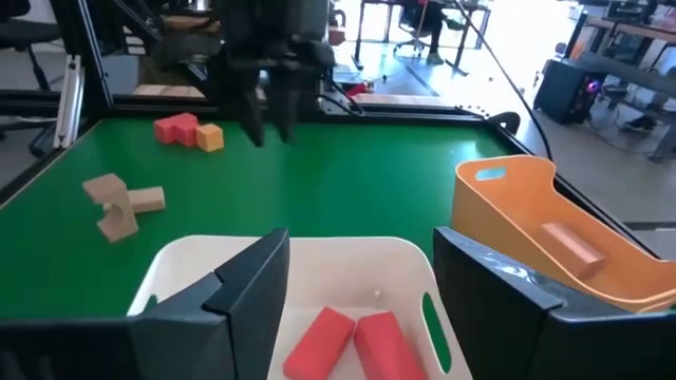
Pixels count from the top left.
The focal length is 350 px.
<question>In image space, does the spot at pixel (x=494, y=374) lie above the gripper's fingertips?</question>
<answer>No.</answer>
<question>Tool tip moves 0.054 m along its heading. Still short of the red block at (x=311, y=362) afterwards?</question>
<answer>Yes.</answer>
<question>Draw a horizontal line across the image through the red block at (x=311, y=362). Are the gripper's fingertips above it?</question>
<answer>Yes.</answer>
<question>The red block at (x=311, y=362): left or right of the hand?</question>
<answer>Left.</answer>
